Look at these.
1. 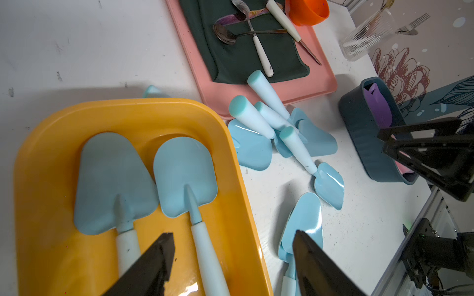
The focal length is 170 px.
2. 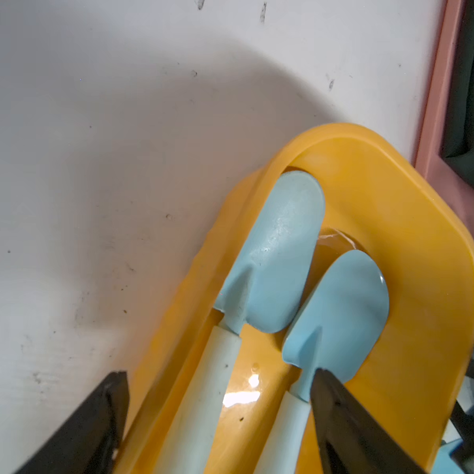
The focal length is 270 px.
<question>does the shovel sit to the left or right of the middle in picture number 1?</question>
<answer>left</answer>
